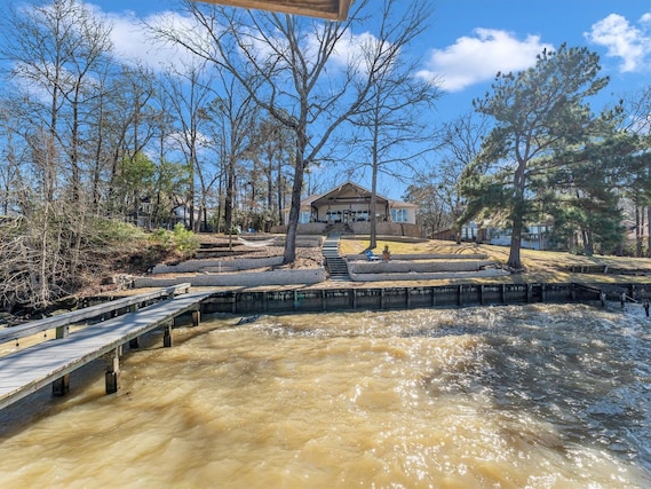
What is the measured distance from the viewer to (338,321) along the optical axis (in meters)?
12.0

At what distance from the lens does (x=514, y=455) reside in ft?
13.4

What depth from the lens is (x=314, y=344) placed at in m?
9.01

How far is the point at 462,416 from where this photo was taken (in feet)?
16.5

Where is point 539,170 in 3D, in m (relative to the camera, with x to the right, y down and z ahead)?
(13.14, -4.55, 19.96)

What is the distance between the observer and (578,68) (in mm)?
17187

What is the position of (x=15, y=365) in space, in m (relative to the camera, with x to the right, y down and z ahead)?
(-4.47, 1.75, 4.98)

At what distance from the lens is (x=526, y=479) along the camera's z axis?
3.64 metres

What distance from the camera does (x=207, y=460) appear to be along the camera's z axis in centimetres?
410

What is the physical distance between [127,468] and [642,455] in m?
6.35

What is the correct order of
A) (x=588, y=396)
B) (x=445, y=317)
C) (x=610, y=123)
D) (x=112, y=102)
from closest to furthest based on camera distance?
(x=588, y=396) < (x=445, y=317) < (x=610, y=123) < (x=112, y=102)

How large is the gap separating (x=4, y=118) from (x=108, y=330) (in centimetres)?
1278

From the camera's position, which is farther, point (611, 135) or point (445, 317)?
point (611, 135)

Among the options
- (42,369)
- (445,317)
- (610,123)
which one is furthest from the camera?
(610,123)

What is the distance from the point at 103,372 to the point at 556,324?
13307mm

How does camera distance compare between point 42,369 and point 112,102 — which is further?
point 112,102

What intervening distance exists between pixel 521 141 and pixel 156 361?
21.6 m

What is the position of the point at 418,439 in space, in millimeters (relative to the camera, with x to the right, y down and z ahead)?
(1255, 2625, 4447)

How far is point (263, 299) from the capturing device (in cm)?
1422

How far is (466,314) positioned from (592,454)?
9.04 metres

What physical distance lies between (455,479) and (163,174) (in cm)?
3109

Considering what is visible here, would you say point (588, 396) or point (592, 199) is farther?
point (592, 199)

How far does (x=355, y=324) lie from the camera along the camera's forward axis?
11.4m
